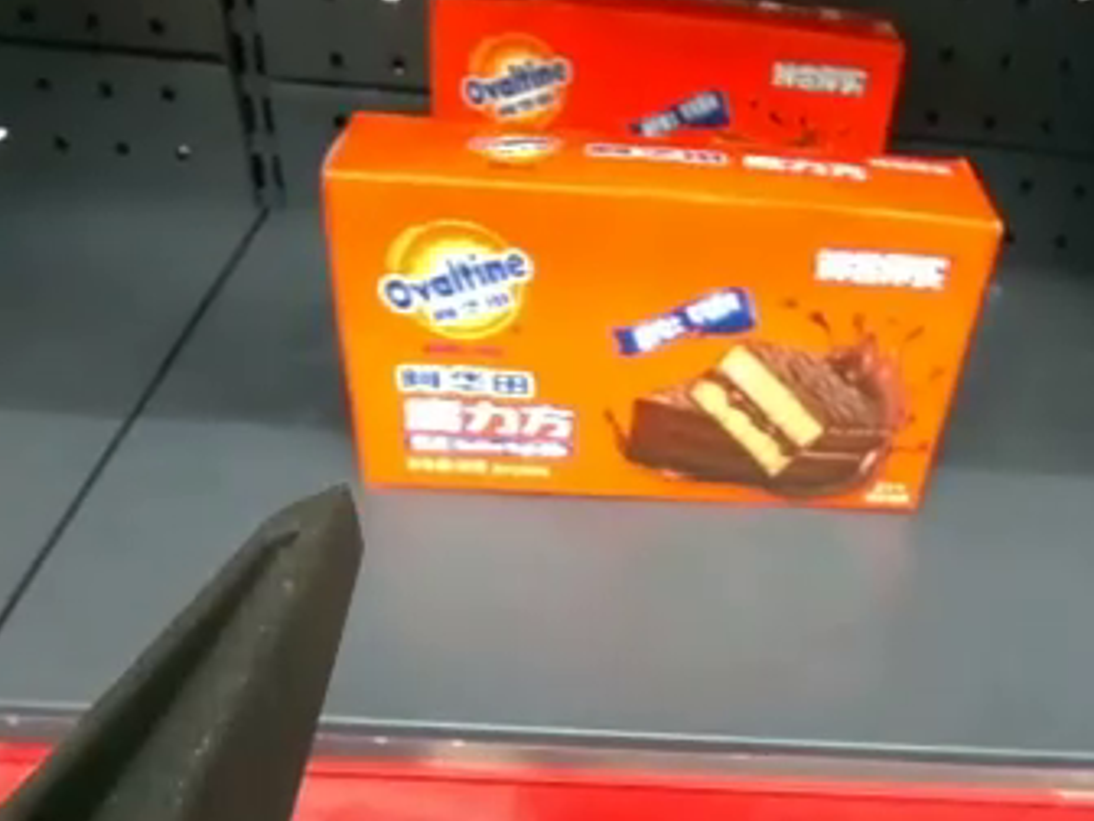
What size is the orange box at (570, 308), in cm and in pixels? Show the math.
Physical span ≈ 17.3 cm
Opposite edges: (336, 297), (967, 329)
Apparent span = √((967 − 336)² + (329 − 297)²) = 632 px
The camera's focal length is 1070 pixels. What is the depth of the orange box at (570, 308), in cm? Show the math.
Distance = focal length × physical span ÷ apparent span = 1070 × 17.3 ÷ 632 = 29.3 cm
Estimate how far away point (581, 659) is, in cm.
28.6
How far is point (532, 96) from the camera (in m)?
0.398
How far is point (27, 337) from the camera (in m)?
0.371
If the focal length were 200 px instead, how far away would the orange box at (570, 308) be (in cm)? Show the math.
Distance = focal length × physical span ÷ apparent span = 200 × 17.3 ÷ 632 = 5.5 cm
